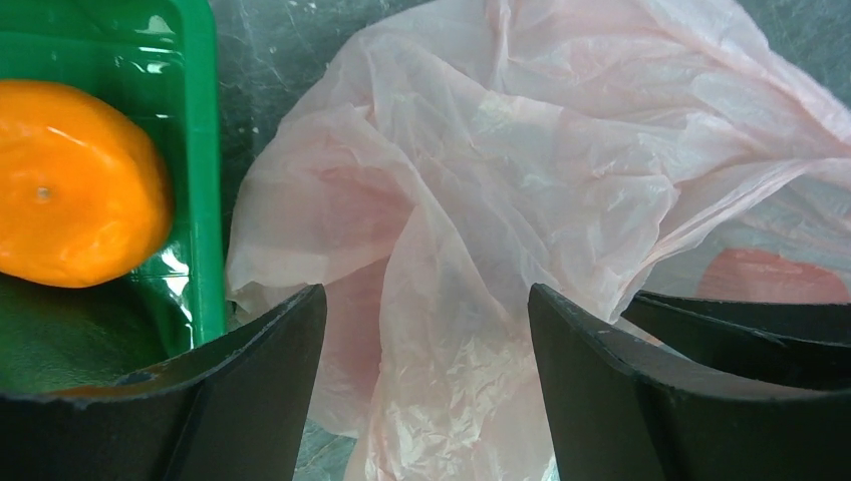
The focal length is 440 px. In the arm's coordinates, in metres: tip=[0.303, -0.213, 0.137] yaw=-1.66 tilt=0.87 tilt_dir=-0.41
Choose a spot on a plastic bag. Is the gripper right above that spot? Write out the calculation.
Plastic bag: at (524, 142)
Where the gripper would land: (426, 295)
Gap right in the picture ≈ 0.056 m
Gap up in the picture ≈ 0.059 m
Picture right, in the arm's axes = (cos(yaw), sin(yaw)) = (cos(-1.66), sin(-1.66)) = (-0.089, -0.996)
Picture up, in the arm's axes = (-sin(yaw), cos(yaw)) = (0.996, -0.089)
Move = gap right × picture right + gap up × picture up = 0.056 × (-0.089, -0.996) + 0.059 × (0.996, -0.089) = (0.054, -0.061) m
Goal = tip + move = (0.303, -0.213) + (0.054, -0.061) = (0.357, -0.274) m
Distance to move = √(0.054² + (-0.061)²) = 0.081 m
Lined up (within 0.02 m)? 0.081 ≥ 0.02, so no
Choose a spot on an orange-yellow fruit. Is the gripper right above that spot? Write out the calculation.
Orange-yellow fruit: at (83, 179)
Where the gripper would land: (426, 295)
Gap right in the picture ≈ -0.117 m
Gap up in the picture ≈ 0.042 m
Picture right, in the arm's axes = (cos(yaw), sin(yaw)) = (cos(-1.66), sin(-1.66)) = (-0.089, -0.996)
Picture up, in the arm's axes = (-sin(yaw), cos(yaw)) = (0.996, -0.089)
Move = gap right × picture right + gap up × picture up = -0.117 × (-0.089, -0.996) + 0.042 × (0.996, -0.089) = (0.052, 0.113) m
Goal = tip + move = (0.303, -0.213) + (0.052, 0.113) = (0.355, -0.100) m
Distance to move = √(0.052² + 0.113²) = 0.124 m
Lined up (within 0.02 m)? 0.124 ≥ 0.02, so no
